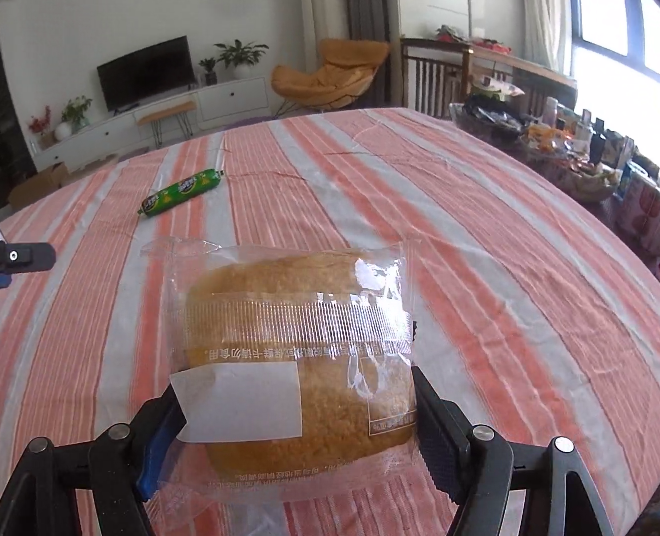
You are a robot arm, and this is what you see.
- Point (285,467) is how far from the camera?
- Approx. 7.6 centimeters.
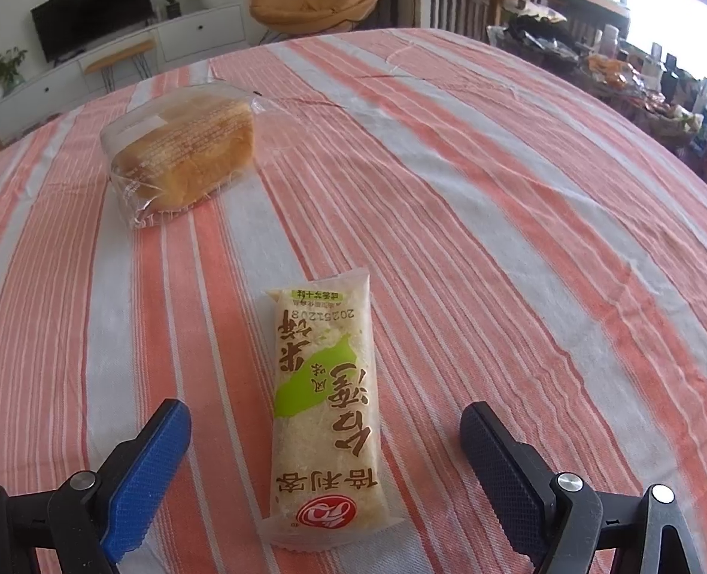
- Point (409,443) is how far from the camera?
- Approx. 11.4 centimeters.
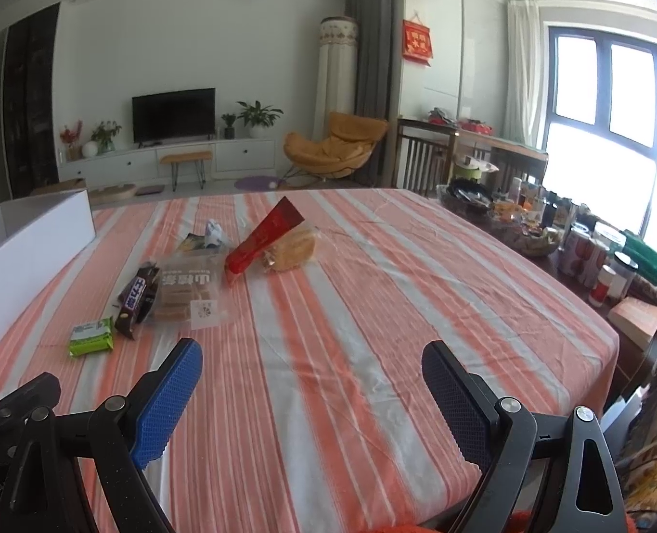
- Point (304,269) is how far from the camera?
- Approx. 41.1 centimeters.
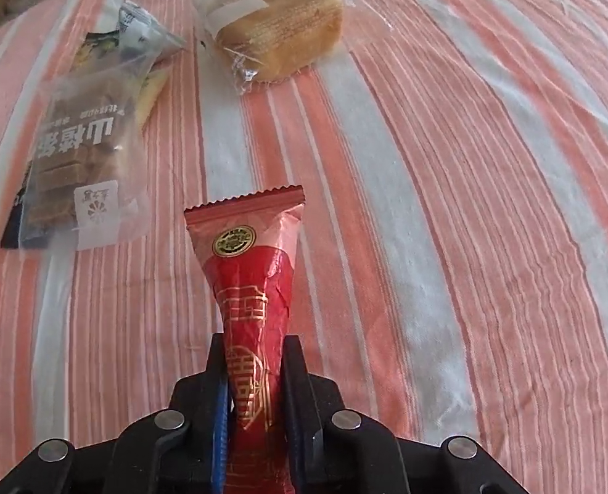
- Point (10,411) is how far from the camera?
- Approx. 15.1 centimeters.
